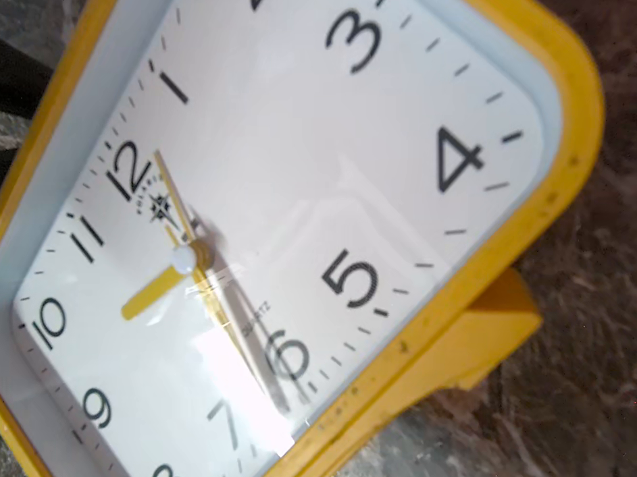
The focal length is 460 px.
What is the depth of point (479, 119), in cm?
7.4
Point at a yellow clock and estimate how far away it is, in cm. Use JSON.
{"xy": [316, 132], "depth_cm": 8.8}
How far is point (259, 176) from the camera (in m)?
0.09
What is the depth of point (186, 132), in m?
0.10
